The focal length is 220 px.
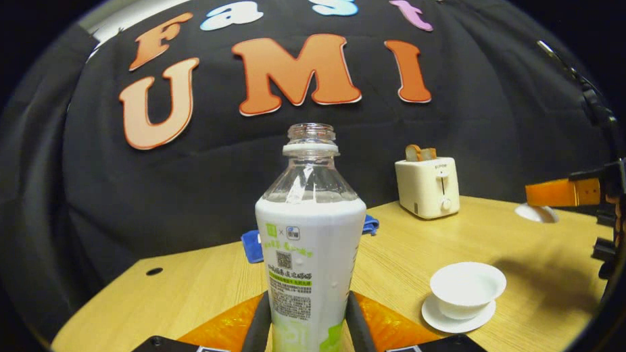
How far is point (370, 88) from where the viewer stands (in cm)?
56.8

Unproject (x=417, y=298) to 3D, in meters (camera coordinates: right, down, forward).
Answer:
(0.119, 0.150, 0.183)

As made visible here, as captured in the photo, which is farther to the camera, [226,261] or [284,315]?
[226,261]

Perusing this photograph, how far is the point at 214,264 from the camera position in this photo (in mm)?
401

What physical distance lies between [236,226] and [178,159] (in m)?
0.28

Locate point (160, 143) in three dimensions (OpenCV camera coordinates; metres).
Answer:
(-0.424, -0.121, 0.496)

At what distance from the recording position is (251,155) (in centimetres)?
57.6

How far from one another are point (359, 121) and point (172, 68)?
0.60 meters

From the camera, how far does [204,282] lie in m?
0.31

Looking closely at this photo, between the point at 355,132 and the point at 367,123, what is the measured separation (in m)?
0.05

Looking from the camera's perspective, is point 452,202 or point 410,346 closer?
point 410,346

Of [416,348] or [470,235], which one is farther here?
[470,235]

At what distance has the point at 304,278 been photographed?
94 mm

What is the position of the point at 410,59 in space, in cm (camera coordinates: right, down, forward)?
(30.1, -42.8, 54.1)

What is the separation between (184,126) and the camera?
1.696ft

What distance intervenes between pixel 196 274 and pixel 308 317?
376 millimetres

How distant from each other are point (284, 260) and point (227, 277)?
1.048 ft

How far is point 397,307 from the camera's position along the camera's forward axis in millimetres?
178

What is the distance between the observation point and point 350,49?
0.55 m

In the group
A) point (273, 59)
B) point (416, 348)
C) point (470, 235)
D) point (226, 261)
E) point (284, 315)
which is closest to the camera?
point (416, 348)

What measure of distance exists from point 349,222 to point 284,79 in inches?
22.78

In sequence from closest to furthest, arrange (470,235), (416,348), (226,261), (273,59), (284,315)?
(416,348) → (284,315) → (470,235) → (226,261) → (273,59)

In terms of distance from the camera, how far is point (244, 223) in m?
0.59
